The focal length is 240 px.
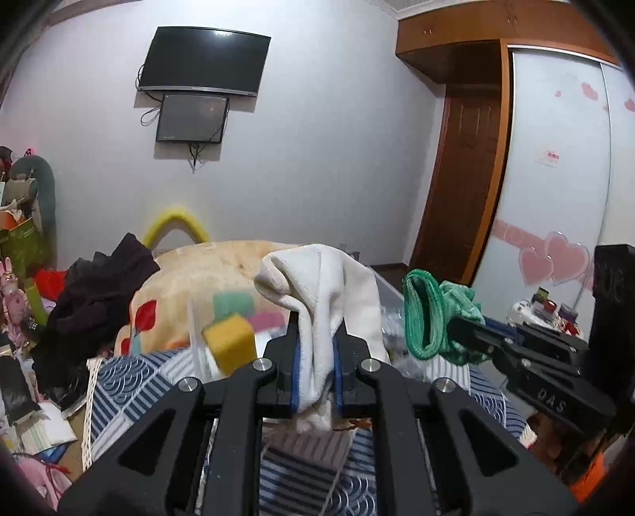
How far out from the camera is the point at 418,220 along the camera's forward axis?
2.260 meters

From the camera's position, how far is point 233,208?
145.1 centimetres

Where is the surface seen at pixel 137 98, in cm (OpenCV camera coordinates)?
(-101.5, -89.1, 86.5)

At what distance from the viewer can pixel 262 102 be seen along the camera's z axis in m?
1.245

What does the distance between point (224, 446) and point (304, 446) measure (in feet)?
0.640

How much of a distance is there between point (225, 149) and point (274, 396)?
148.1 cm

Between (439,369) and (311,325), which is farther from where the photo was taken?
(439,369)

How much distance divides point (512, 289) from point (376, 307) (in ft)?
4.327

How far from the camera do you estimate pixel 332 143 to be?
158.3 centimetres

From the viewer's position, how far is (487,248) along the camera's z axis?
1.132m

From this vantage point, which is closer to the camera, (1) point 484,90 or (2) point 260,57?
(2) point 260,57

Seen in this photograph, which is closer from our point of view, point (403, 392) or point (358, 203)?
point (403, 392)

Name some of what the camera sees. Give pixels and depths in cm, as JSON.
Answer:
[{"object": "white cloth", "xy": [322, 290], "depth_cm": 10.7}, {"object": "blue patterned bedspread", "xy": [131, 381], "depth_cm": 18.5}]

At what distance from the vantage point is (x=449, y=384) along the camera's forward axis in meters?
0.065

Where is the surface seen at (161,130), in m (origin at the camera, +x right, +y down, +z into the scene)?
(-0.841, -0.678, 0.988)

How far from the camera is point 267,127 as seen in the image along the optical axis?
1.334 metres

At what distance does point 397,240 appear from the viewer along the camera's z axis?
231.1cm

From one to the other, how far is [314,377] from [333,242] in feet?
6.149
